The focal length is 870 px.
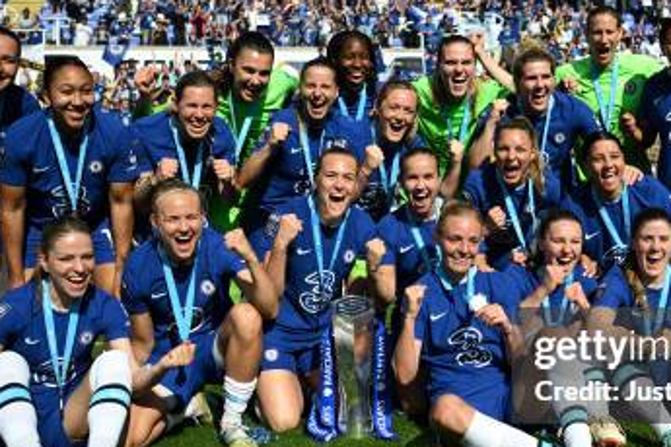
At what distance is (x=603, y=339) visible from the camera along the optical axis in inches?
169

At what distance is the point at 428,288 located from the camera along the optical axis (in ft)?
14.7

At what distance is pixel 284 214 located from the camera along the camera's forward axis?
16.3 feet

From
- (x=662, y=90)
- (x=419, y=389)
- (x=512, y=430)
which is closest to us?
(x=512, y=430)

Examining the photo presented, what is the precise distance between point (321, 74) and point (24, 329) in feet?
7.84

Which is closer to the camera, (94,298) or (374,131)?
(94,298)

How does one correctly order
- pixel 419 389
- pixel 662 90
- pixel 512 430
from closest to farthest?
pixel 512 430 → pixel 419 389 → pixel 662 90

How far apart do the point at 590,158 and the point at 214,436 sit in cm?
274

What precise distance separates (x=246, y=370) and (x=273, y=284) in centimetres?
49

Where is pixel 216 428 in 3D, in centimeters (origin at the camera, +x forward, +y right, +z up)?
(522, -70, -122)

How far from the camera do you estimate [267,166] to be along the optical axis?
5.74m

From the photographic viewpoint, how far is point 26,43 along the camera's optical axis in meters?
20.3

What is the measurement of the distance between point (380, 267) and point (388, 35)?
56.9 feet

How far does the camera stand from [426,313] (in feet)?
14.6

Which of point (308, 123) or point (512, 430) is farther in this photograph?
point (308, 123)

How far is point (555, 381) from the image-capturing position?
4157 millimetres

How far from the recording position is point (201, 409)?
5387 mm

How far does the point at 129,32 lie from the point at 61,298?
17821 millimetres

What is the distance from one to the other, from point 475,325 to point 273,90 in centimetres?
267

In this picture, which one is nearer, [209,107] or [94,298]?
[94,298]

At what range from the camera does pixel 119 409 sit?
4.02 metres

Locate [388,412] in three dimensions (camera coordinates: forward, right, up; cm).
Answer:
(475, 29, -105)

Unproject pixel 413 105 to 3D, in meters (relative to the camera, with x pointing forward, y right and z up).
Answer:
(5.49, 0.50, 0.75)
